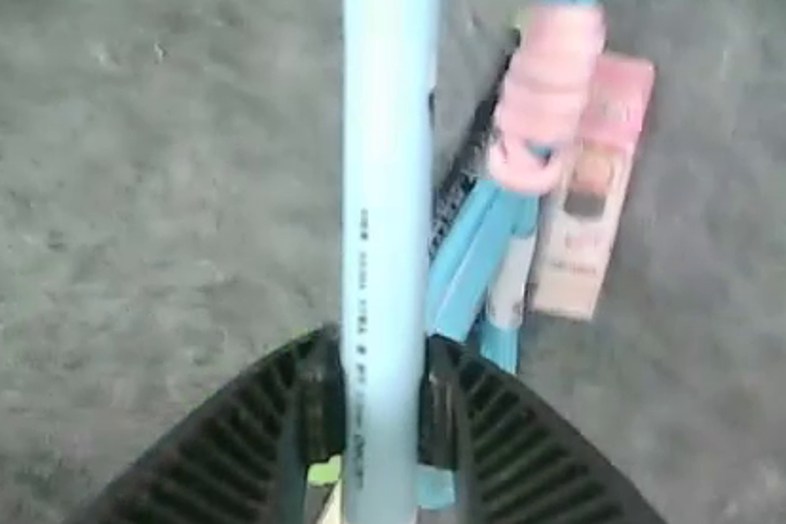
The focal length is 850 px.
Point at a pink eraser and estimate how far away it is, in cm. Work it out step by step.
Location: (583, 211)
Edges: (557, 314), (621, 56)
Apparent size = √((621 - 557)² + (314 - 56)²) = 266 px
Actual size ≈ 6.1 cm
Distance = focal length × actual size / apparent size = 850 × 6.1 / 266 = 19.5 cm
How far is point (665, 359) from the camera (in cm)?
22.1
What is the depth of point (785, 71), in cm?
21.2
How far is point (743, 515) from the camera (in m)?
0.231
